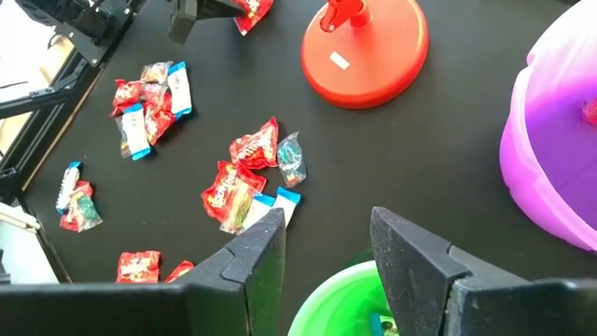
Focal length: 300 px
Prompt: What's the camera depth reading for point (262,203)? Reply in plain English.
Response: Point (262,203) sits about 0.379 metres away.

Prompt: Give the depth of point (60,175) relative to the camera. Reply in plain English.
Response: 0.563 metres, roughly.

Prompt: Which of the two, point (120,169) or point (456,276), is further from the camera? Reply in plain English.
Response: Point (120,169), I'd say.

